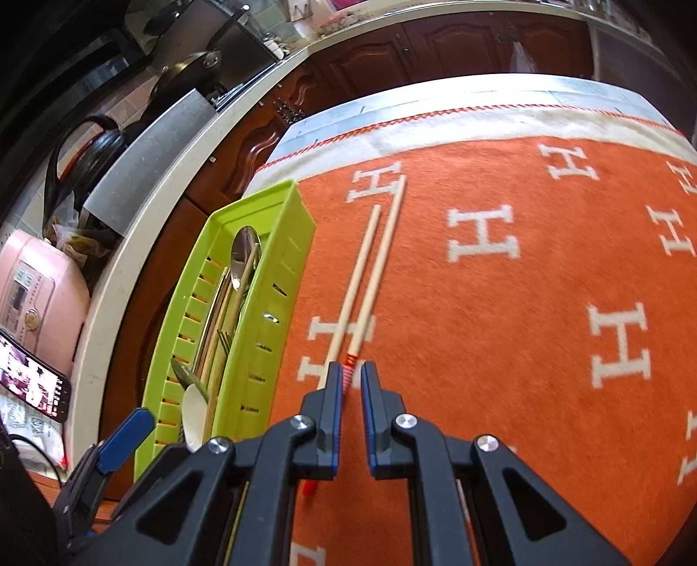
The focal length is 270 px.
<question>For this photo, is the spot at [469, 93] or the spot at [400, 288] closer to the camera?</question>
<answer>The spot at [400, 288].</answer>
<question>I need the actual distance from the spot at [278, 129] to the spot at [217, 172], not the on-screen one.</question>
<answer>25.4 centimetres.</answer>
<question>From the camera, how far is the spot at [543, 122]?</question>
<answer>16.3 centimetres.</answer>
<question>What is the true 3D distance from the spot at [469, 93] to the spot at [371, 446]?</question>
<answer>37.3 centimetres.</answer>
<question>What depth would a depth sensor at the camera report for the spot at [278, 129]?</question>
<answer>54.8 centimetres.</answer>
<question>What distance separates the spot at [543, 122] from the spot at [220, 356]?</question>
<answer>37.0 centimetres.</answer>
